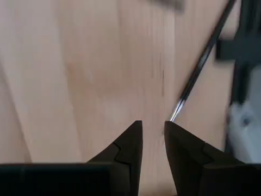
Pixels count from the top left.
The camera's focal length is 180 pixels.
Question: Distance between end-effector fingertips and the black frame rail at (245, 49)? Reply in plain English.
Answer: Close to 5.0 inches.

